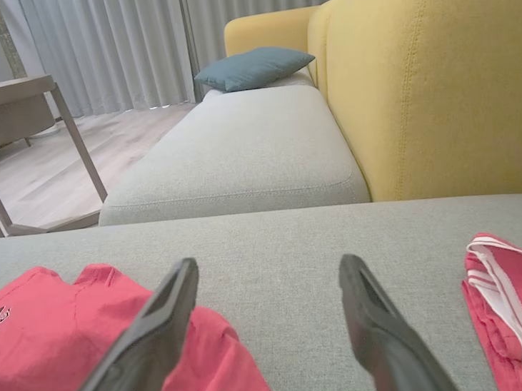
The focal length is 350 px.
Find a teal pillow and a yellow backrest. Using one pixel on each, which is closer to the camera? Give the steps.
Teal pillow: pixel (261, 65), depth ~ 165.7 cm
Yellow backrest: pixel (458, 49), depth ~ 48.0 cm
Depths: 48.0 < 165.7
Closer to the camera: yellow backrest
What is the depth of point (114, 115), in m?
3.654
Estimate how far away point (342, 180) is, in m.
0.690
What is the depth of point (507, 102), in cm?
50.5
